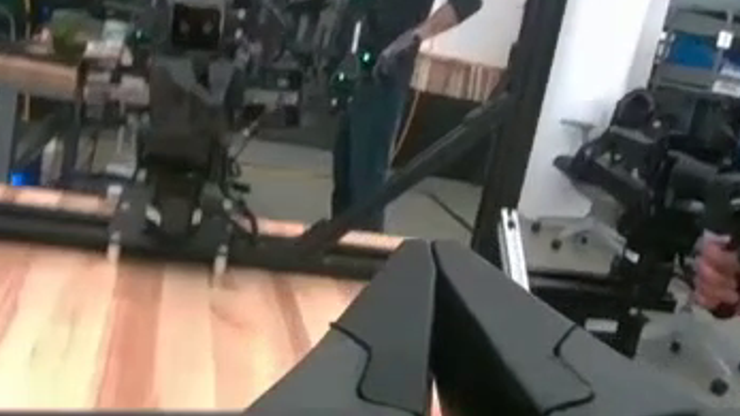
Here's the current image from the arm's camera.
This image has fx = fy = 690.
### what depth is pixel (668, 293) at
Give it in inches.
about 35.6 in

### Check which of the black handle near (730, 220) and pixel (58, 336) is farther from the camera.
the black handle near (730, 220)

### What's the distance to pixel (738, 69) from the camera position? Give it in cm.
about 442.3 cm

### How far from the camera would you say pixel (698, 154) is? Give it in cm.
about 81.0 cm

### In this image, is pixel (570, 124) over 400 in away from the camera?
no

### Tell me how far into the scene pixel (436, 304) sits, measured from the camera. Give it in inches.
about 3.4 in

